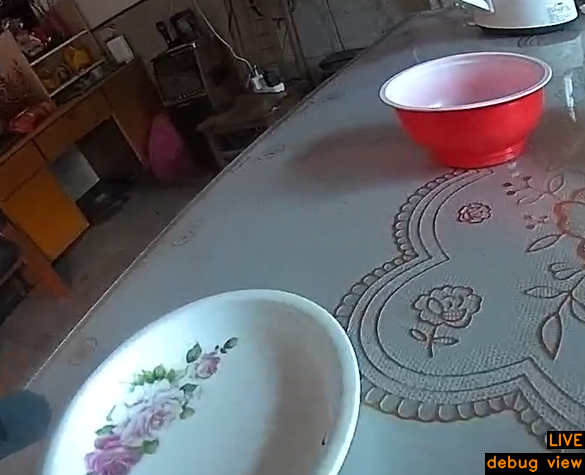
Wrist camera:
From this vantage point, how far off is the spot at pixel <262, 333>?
0.24 m.
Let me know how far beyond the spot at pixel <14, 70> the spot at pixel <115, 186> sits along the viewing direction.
0.48 m.
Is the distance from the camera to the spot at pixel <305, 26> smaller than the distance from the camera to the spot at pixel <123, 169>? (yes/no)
Yes.
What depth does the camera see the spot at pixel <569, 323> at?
0.19 m.
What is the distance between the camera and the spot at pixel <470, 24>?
0.63 m.
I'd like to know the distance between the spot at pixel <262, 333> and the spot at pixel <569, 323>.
0.14 m.
